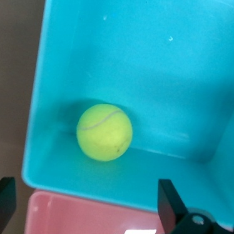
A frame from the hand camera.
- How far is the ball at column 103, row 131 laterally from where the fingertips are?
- Right 0.010 metres
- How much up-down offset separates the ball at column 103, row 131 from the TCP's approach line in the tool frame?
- Up 0.008 metres
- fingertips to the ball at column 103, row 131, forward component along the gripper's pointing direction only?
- Around 0.107 metres
